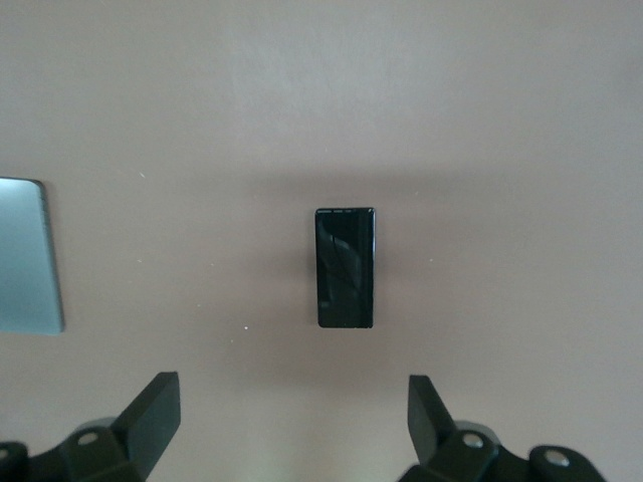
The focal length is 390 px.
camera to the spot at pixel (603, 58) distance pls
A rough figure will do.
41 centimetres
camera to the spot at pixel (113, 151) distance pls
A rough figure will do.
46 centimetres
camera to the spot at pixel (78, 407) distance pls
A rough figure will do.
57 centimetres
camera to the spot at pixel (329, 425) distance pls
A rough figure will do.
56 centimetres
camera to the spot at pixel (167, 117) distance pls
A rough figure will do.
45 centimetres
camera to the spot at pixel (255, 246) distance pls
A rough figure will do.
49 centimetres
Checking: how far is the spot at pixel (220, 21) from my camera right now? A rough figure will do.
41 centimetres
